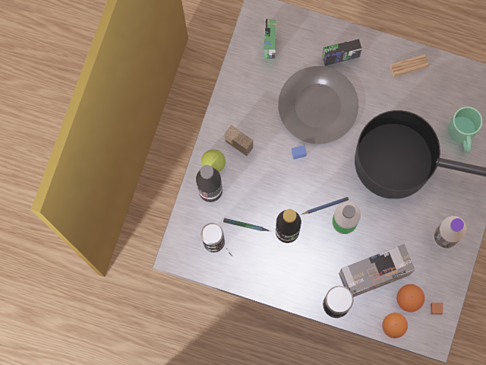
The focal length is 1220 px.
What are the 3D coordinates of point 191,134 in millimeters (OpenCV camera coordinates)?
(-155, -143, 3683)

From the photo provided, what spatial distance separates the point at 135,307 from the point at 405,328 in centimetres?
97.3

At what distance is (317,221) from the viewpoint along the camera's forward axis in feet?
9.874

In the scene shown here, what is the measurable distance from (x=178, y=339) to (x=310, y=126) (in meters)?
0.863

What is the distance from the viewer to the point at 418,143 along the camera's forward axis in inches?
119.74

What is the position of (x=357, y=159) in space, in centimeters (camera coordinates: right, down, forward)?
(27.6, -5.6, 294.4)

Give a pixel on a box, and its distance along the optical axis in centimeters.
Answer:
(342, 52), 302.0 centimeters

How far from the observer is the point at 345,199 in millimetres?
3010

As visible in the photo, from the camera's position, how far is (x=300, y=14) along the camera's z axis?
311.6 centimetres

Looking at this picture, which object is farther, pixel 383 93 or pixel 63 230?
pixel 383 93

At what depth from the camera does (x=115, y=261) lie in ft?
11.842

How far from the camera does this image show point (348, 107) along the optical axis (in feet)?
10.022

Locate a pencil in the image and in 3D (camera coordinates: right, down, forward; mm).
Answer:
[326,205], at (205, 57, 3008)

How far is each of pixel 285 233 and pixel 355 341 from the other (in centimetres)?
80.5

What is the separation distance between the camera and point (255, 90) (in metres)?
3.078

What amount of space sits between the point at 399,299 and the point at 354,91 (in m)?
0.533

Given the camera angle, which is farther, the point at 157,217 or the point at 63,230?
the point at 157,217

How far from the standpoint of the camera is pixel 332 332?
3561mm

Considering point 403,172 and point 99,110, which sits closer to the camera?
point 99,110
